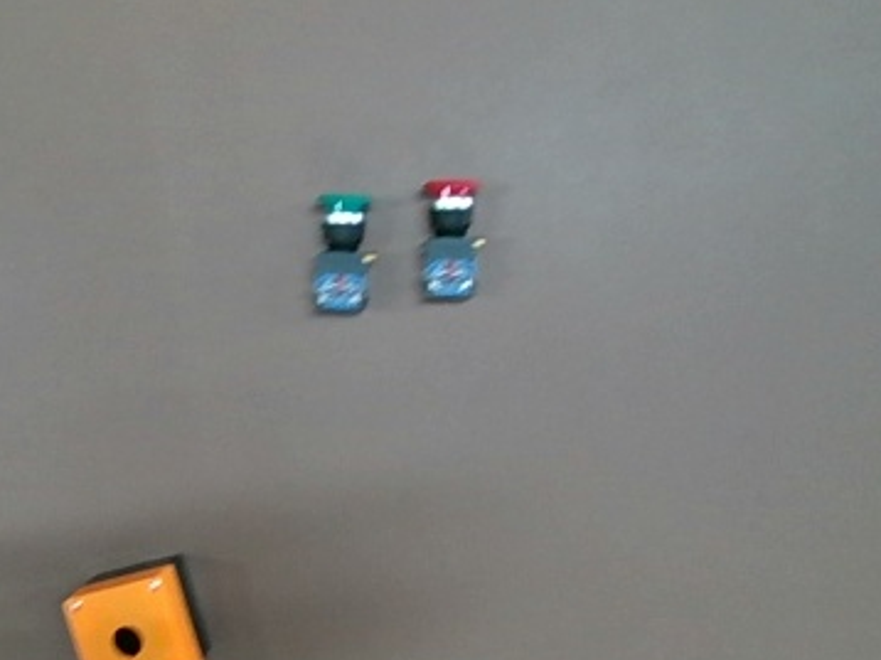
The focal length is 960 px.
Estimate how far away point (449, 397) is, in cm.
67.9
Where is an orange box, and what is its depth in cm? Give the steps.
Position in the image: (131, 621)
Endpoints: (76, 649), (192, 616)
Span in the image = √((192 − 76)² + (649 − 616)²) = 121 px
Actual span ≈ 8.3 cm
Distance from the camera = focal length × actual span / span in the image = 960 × 8.3 / 121 = 65.9 cm
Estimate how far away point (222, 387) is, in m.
0.69
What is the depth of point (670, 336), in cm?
66.0
